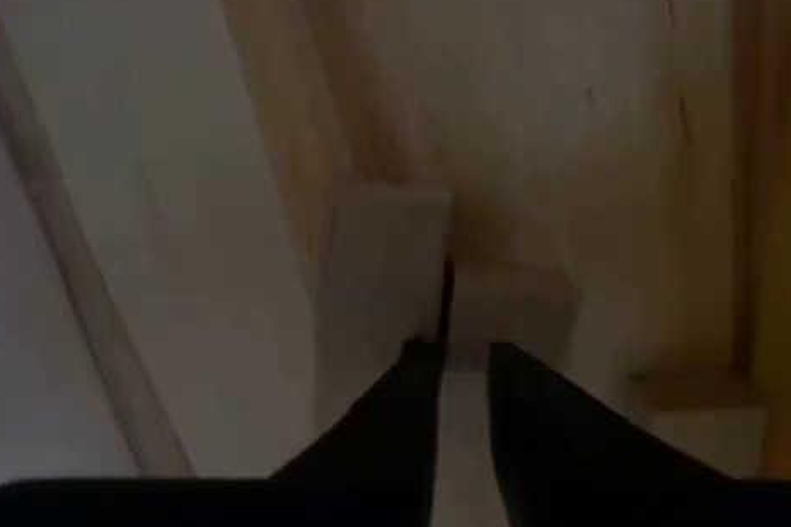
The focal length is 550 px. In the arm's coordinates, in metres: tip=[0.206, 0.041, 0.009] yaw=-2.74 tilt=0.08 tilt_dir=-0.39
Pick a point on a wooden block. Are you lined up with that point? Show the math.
Wooden block: at (382, 273)
Spot straight below the gripper: (468, 364)
Offset right in the image ≈ -0.017 m
Offset up in the image ≈ 0.018 m
Image right, in the arm's axes = (cos(yaw), sin(yaw)) = (cos(-2.74), sin(-2.74)) = (-0.920, -0.391)
Image up, in the arm's axes = (-sin(yaw), cos(yaw)) = (0.391, -0.920)
Move = offset right × image right + offset up × image up = -0.017 × (-0.920, -0.391) + 0.018 × (0.391, -0.920) = (0.023, -0.010) m
Goal = tip + move = (0.206, 0.041) + (0.023, -0.010) = (0.229, 0.031) m
Distance to move = √(0.023² + (-0.010)²) = 0.025 m
Lined up (within 0.02 m)? 0.025 ≥ 0.02, so no
